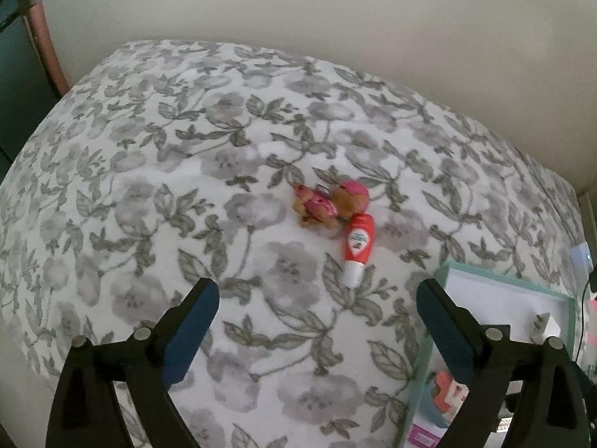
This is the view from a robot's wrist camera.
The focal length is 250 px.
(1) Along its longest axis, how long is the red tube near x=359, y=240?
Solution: I make the red tube near x=359, y=240 about 75 millimetres.
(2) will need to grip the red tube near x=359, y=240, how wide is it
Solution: That'd be about 26 millimetres.
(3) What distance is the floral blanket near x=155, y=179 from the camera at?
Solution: Roughly 267 millimetres.
